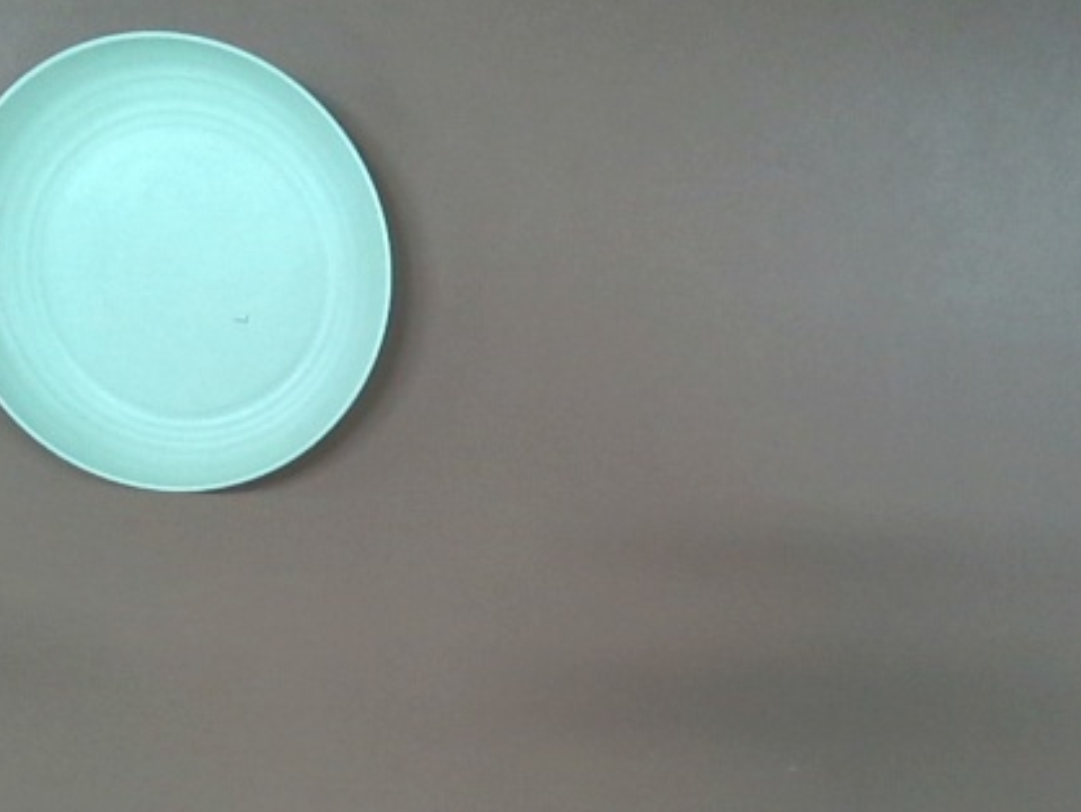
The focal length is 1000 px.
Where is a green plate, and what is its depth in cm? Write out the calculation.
Pixel: (171, 262)
Endpoints: (166, 34), (166, 490)
Span in pixels = 490 - 34 = 456 px
Actual span ≈ 22.7 cm
Depth = focal length × actual span / span in pixels = 1000 × 22.7 / 456 = 49.8 cm
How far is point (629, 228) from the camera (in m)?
0.528
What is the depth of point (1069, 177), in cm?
52.3
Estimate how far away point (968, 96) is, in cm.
51.3
